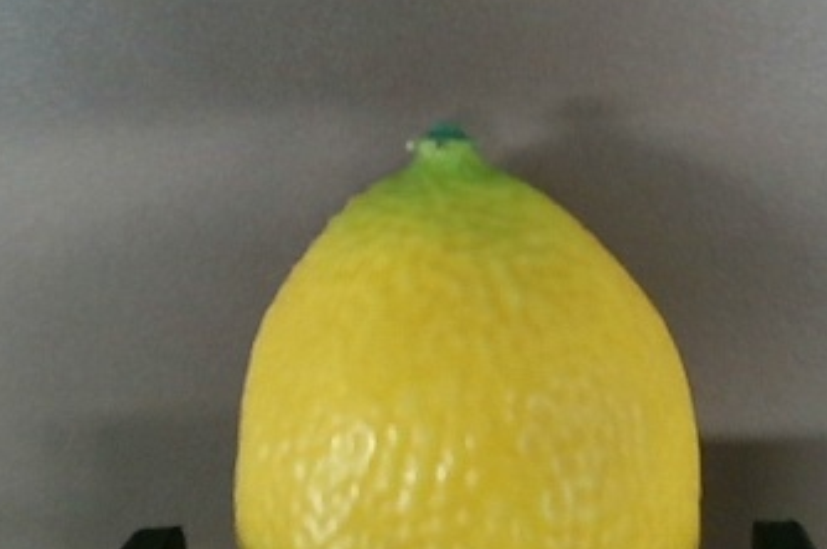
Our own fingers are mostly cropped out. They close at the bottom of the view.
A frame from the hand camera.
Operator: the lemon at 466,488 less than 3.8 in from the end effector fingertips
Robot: Yes.
